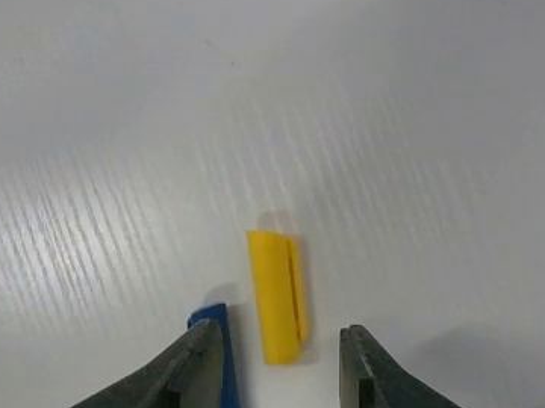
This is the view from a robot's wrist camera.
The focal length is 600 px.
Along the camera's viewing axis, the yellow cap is 18.1 centimetres out.
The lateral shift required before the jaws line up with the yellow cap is 0.5 centimetres left.
